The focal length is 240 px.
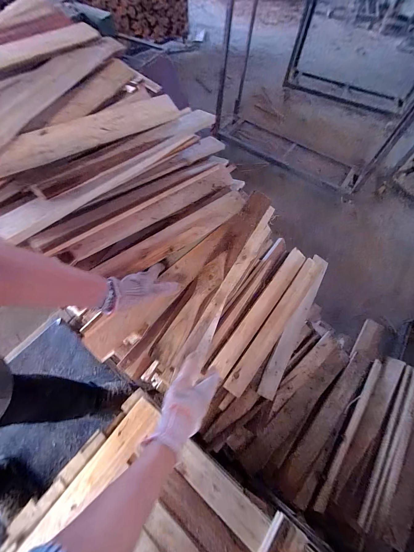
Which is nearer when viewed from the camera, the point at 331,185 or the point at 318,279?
the point at 318,279

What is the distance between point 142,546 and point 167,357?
39.5cm

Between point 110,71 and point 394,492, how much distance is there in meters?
1.377

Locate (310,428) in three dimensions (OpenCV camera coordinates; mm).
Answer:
(332, 490, 759)

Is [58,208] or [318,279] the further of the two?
[318,279]

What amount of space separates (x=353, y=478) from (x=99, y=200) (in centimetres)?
108.0

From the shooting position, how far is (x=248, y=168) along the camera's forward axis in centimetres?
251.4

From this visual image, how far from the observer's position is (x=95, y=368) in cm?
98.1

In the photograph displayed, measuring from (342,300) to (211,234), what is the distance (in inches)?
74.16

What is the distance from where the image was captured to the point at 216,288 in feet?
1.862

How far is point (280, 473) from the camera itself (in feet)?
2.308

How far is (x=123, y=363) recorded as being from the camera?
545 mm

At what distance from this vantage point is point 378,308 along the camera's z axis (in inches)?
76.59

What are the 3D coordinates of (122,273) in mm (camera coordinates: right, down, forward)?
(-184, -6, 516)

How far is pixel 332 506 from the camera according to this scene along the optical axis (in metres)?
0.735

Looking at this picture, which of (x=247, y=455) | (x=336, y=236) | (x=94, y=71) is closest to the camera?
(x=94, y=71)

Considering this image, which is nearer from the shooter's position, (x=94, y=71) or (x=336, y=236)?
(x=94, y=71)

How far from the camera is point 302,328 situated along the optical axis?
82.0 cm

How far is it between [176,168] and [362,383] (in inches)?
35.57

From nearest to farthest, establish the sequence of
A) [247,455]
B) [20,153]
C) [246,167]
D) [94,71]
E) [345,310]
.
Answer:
[20,153] → [94,71] → [247,455] → [345,310] → [246,167]

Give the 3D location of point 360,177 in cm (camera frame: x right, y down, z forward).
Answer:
(147.5, -94.1, 225.9)

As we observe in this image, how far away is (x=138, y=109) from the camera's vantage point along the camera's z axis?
1.891 feet

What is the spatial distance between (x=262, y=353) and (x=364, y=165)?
7.955ft
